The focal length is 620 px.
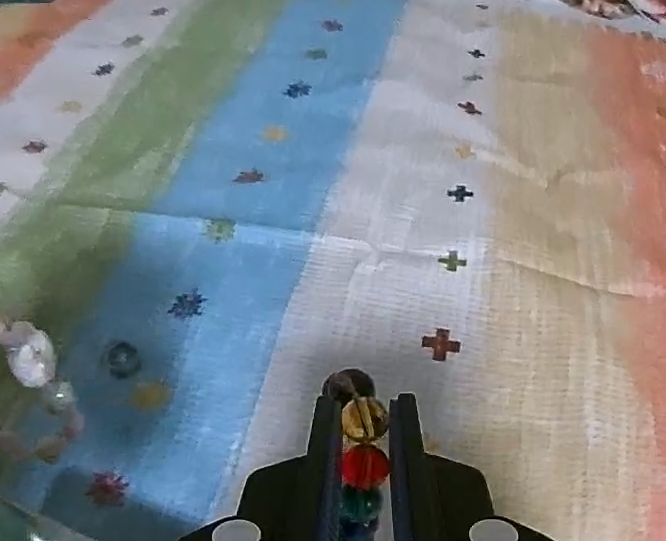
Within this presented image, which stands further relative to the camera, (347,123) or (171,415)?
(347,123)

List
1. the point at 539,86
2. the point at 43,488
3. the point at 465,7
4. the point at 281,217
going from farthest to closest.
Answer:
1. the point at 465,7
2. the point at 539,86
3. the point at 281,217
4. the point at 43,488

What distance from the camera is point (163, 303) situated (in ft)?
1.11

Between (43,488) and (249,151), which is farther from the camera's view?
(249,151)

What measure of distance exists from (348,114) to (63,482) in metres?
0.33

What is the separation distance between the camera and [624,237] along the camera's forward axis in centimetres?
36.2

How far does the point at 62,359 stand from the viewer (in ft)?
1.02

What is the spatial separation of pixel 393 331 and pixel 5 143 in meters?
0.35

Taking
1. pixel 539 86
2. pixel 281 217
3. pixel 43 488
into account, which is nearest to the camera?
pixel 43 488

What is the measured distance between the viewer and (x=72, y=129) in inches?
17.86

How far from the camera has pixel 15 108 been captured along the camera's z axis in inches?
18.88

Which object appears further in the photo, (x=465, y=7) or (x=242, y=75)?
(x=465, y=7)

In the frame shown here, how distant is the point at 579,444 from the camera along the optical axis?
10.62 inches

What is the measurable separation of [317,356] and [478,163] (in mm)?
190

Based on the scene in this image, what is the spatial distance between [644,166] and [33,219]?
0.44 meters

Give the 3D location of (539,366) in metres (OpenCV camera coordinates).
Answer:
(0.105, 0.049, 0.300)

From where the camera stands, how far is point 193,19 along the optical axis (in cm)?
57.5

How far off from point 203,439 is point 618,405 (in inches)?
8.11

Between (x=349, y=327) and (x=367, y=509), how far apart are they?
0.20 meters

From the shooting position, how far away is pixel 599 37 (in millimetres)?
562

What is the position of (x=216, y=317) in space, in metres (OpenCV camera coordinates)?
(-0.063, 0.025, 0.331)

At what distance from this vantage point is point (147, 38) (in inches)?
21.68

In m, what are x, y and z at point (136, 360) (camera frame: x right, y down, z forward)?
(-0.104, 0.047, 0.313)
